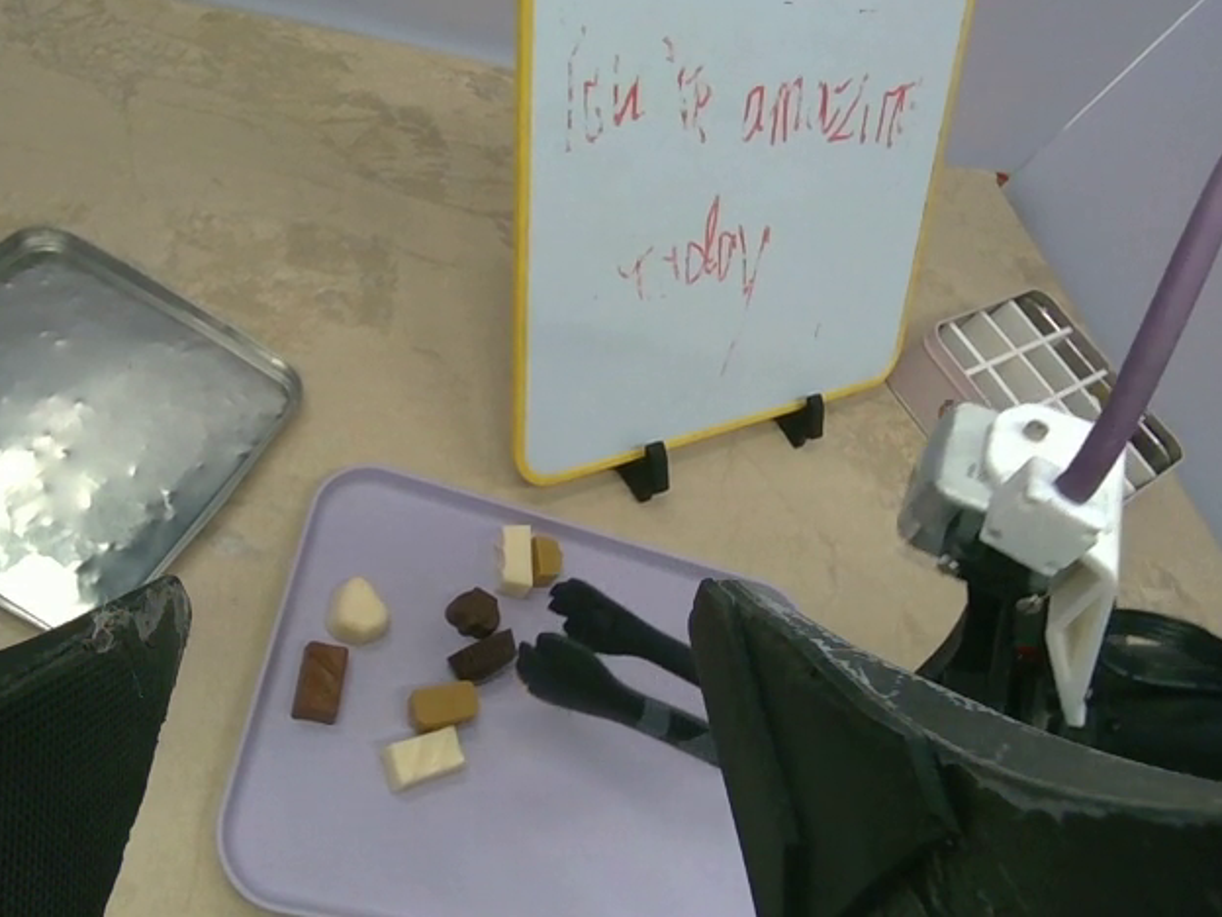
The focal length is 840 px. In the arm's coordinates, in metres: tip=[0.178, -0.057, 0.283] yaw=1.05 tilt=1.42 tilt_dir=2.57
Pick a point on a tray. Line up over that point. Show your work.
Tray: at (36, 422)
Spot straight below the gripper: (285, 841)
Gap right in the image ≈ -0.150 m
Gap up in the image ≈ 0.185 m
Image right, in the arm's axes = (cos(yaw), sin(yaw)) = (cos(1.05), sin(1.05)) = (0.498, 0.867)
Image up, in the arm's axes = (-sin(yaw), cos(yaw)) = (-0.867, 0.498)
Move = gap right × image right + gap up × image up = -0.150 × (0.498, 0.867) + 0.185 × (-0.867, 0.498) = (-0.235, -0.038) m
New position = tip + move = (0.178, -0.057) + (-0.235, -0.038) = (-0.057, -0.095) m
Length of the move = √((-0.235)² + (-0.038)²) = 0.238 m
Lined up already (within 0.02 m)? 0.238 ≥ 0.02, so no
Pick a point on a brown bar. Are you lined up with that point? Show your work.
Brown bar: at (326, 661)
Spot straight below the gripper: (285, 841)
Gap right in the image ≈ 0.007 m
Gap up in the image ≈ 0.077 m
Image right, in the arm's axes = (cos(yaw), sin(yaw)) = (cos(1.05), sin(1.05)) = (0.498, 0.867)
Image up, in the arm's axes = (-sin(yaw), cos(yaw)) = (-0.867, 0.498)
Move = gap right × image right + gap up × image up = 0.007 × (0.498, 0.867) + 0.077 × (-0.867, 0.498) = (-0.063, 0.044) m
New position = tip + move = (0.178, -0.057) + (-0.063, 0.044) = (0.115, -0.013) m
Length of the move = √((-0.063)² + 0.044²) = 0.077 m
Lined up (within 0.02 m)? 0.077 ≥ 0.02, so no
